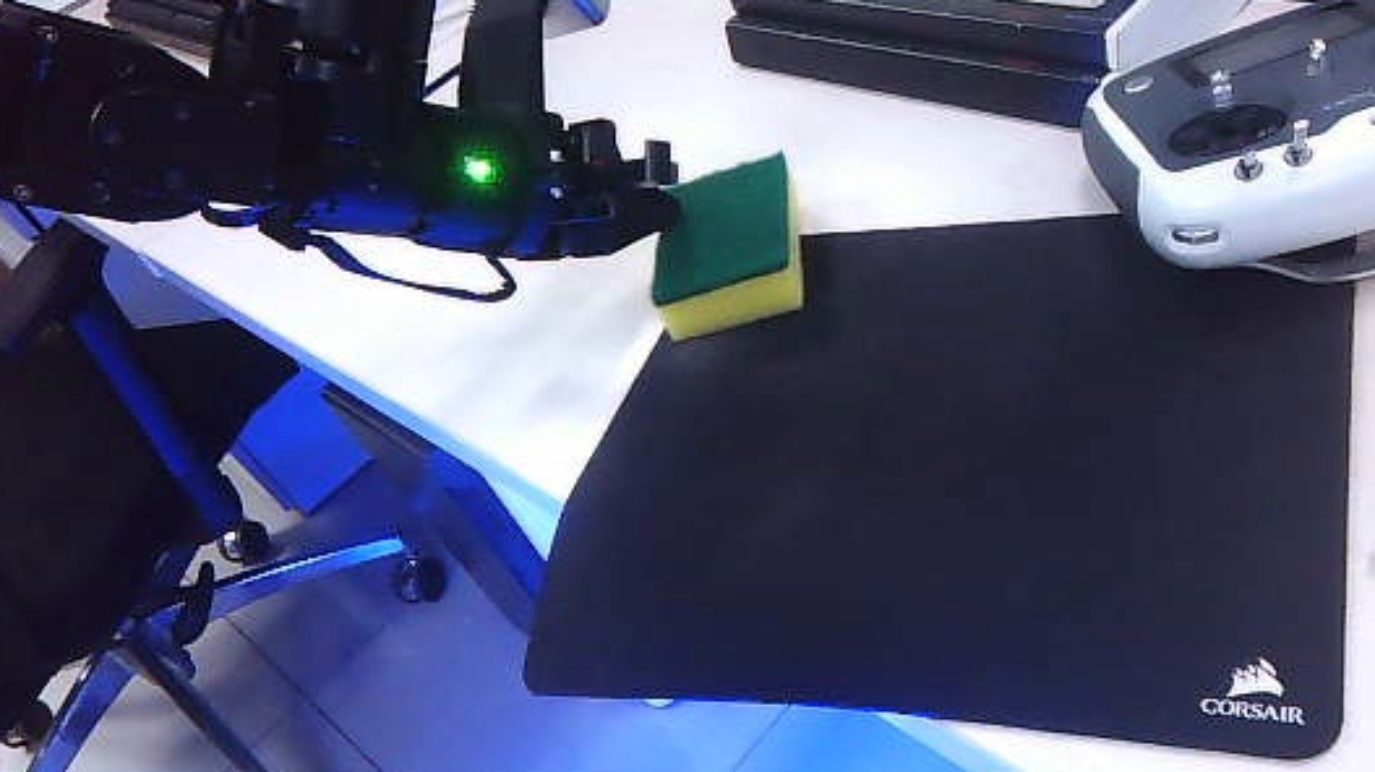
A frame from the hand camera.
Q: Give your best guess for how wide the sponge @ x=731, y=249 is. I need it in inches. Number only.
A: 2.9
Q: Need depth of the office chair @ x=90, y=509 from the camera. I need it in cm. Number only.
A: 125.9
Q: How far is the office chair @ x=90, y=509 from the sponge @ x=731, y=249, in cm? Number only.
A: 101.9
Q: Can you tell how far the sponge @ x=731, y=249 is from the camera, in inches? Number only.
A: 22.6
